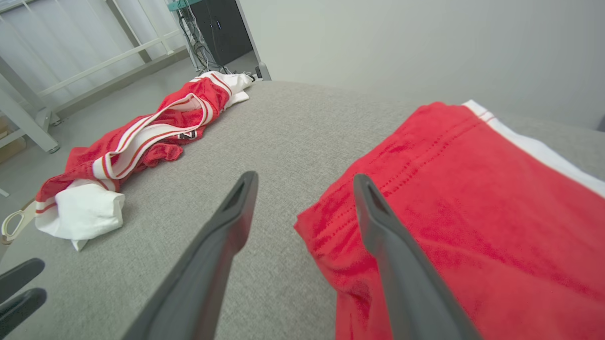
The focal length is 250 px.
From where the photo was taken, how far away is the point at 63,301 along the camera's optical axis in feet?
0.62

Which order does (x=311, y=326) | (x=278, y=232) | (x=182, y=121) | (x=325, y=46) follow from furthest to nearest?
(x=325, y=46) → (x=182, y=121) → (x=278, y=232) → (x=311, y=326)

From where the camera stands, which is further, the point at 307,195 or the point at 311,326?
the point at 307,195

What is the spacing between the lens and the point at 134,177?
0.30 m

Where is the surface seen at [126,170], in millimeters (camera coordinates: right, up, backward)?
(-204, 0, -284)

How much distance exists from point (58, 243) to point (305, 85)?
38.5cm

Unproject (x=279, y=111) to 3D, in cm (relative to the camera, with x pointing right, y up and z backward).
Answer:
(-3.3, 8.5, -35.5)

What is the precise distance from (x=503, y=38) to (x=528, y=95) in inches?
4.39

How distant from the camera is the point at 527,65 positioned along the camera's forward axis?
0.39 metres

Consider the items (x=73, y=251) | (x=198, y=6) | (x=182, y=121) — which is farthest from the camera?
(x=198, y=6)

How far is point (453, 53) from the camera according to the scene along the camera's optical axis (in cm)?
46.1

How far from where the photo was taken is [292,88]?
16.61 inches

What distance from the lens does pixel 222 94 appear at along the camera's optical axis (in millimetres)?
383

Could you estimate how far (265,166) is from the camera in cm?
25.4

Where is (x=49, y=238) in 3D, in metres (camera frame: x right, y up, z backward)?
(-0.273, -0.074, -0.257)

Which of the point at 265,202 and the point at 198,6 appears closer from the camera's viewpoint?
the point at 265,202

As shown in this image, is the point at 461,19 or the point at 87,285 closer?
the point at 87,285

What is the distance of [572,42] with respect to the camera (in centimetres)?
33.6

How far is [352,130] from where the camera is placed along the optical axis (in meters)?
0.28

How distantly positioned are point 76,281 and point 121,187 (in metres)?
0.12

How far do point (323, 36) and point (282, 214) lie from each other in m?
0.61

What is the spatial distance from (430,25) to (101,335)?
2.054 ft

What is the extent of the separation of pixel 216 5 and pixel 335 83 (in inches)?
49.09
